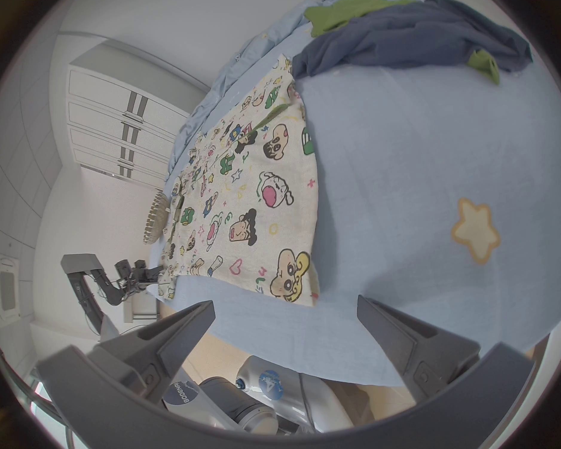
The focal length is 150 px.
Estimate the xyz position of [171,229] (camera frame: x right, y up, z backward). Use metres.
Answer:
(-0.367, -0.017, -0.458)

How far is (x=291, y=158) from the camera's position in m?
0.159

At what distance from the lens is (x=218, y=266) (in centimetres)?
20.1

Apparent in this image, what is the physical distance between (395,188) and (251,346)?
0.632 feet

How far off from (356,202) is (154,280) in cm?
60.2

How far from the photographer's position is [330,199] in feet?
0.394

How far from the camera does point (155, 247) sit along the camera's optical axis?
2.505 feet

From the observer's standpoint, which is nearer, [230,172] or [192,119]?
[230,172]

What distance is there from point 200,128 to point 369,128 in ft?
2.907

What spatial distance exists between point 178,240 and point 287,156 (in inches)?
13.28

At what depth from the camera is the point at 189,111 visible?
1114 millimetres

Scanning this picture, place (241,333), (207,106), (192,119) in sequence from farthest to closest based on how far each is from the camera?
(192,119)
(207,106)
(241,333)

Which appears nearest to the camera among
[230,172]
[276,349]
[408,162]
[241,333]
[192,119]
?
[408,162]

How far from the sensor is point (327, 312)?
0.323ft

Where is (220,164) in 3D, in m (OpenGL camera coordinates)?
(-0.119, 0.117, -0.283)

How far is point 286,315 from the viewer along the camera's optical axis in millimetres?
119

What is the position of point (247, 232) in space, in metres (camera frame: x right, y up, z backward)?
(-0.038, -0.010, -0.180)

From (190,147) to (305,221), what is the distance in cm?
88.6

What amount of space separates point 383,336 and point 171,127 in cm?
190.9

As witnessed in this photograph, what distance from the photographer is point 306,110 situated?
0.168m

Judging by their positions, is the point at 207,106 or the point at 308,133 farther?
the point at 207,106

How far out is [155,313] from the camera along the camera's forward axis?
2.386 metres

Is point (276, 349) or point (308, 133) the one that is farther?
point (308, 133)
